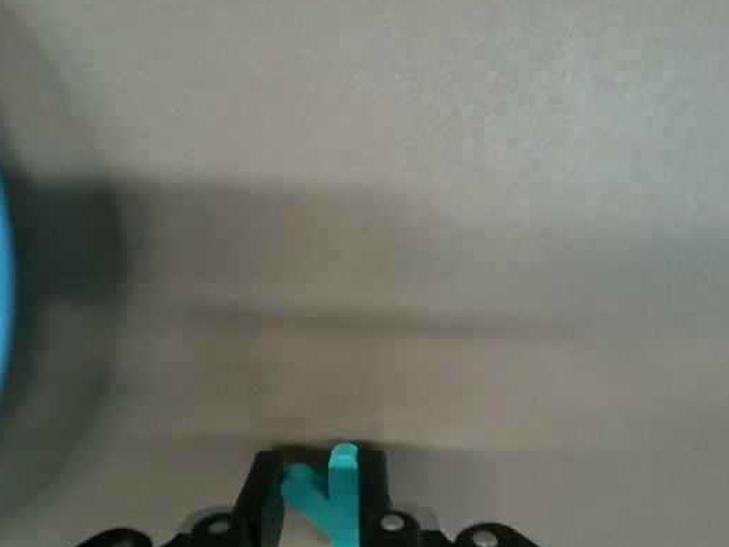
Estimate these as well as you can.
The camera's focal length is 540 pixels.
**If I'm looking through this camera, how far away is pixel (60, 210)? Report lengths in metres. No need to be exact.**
roughly 0.14 m

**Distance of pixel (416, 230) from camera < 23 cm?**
yes

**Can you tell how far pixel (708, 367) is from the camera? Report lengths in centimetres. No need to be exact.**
roughly 16 cm

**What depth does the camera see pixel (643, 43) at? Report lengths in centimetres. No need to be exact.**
roughly 14 cm

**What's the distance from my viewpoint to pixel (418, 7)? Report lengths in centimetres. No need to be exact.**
roughly 14 cm

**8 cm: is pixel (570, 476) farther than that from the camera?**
yes

